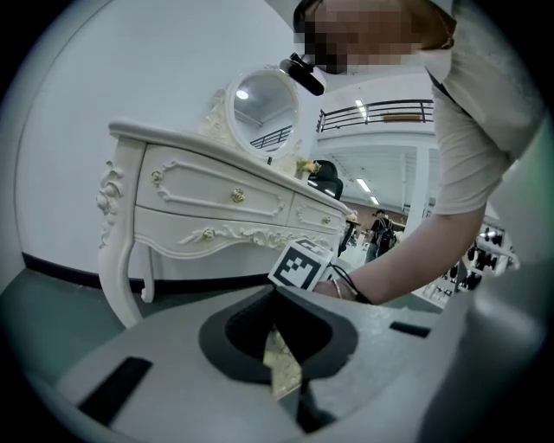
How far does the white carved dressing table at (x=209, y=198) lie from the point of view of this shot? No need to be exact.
24cm
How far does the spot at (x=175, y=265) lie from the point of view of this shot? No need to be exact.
59cm
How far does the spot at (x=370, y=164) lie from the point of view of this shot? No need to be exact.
316cm
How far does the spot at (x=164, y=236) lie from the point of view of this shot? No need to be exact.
21cm
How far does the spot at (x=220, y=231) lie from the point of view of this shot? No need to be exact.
28cm
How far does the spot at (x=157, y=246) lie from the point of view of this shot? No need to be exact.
20cm
